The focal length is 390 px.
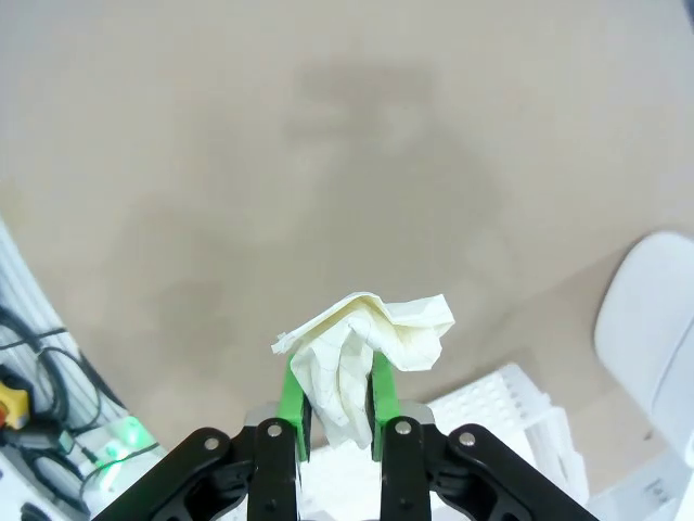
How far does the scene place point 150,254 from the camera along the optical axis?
25.3 cm

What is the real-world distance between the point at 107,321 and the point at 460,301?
0.270 meters

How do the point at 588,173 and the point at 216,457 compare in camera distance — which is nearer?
the point at 216,457

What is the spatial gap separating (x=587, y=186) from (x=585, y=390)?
0.186 metres

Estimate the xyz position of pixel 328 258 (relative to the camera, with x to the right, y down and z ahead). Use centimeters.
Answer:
(-1.2, -0.9, 25.5)

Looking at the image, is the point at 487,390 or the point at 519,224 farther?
the point at 487,390

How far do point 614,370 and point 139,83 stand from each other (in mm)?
406

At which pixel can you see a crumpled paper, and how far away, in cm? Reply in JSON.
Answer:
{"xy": [363, 347], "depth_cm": 12.7}

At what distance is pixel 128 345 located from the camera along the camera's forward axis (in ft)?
0.921

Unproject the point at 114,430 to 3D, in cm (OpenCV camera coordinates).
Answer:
(-35.2, 23.9, 49.2)

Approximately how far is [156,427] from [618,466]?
50.8 cm

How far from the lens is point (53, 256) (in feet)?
0.829

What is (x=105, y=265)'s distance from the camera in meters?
0.256

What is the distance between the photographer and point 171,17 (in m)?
0.196

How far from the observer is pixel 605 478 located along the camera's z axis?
14.02 inches

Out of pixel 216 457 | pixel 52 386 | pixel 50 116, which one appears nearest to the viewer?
pixel 216 457

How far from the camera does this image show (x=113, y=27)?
195 mm

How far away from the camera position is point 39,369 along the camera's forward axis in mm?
461
